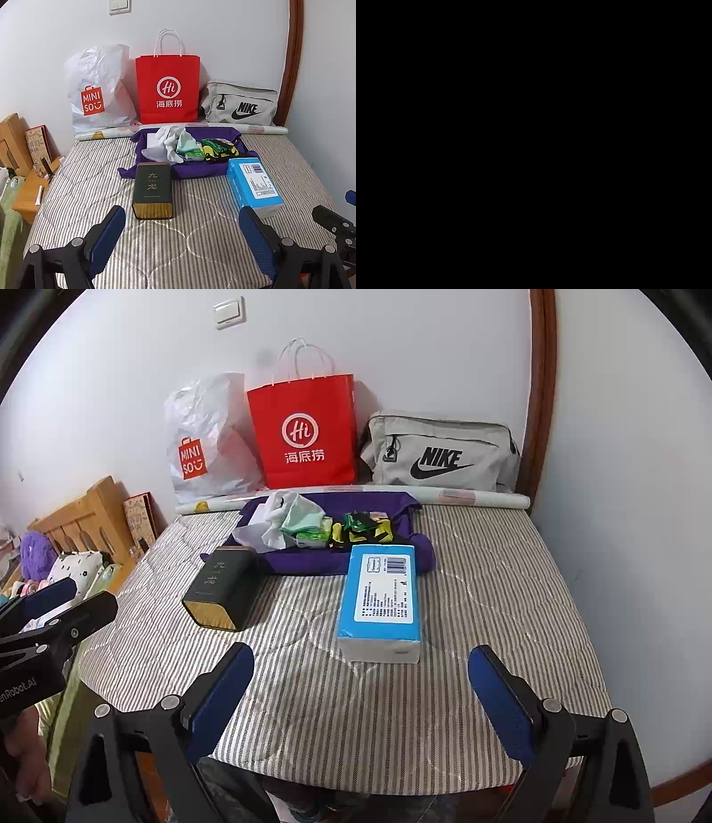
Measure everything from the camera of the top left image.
Operator: Are the camera and the paper roll at pixel (264, 130) separated by more than 1000 millimeters?
Robot: no
Operator: Judging from the image, how far is the white Miniso bag at pixel (95, 91) from the paper roll at pixel (264, 130)? Report lengths in millimeters.
Robot: Approximately 660 millimeters.
Operator: Estimate the camera's range to the purple cloth at pixel (198, 168). Report lengths in millimeters.
Robot: That's 420 millimeters.
Operator: Depth reading at the grey Nike bag at pixel (239, 105)? Report lengths in millimeters.
Robot: It's 618 millimeters away.
Operator: What depth would a depth sensor at the camera report for pixel (114, 145)? Report lengths in millimeters.
Robot: Close to 553 millimeters.
Operator: Distance from pixel (114, 145) to pixel (161, 44)? Report lengths in millimeters.
Robot: Roughly 444 millimeters in a straight line.
Operator: Which is at a greater distance from the camera, the red paper bag at pixel (169, 88) or the striped table at pixel (185, 246)?
Robot: The red paper bag is further away.
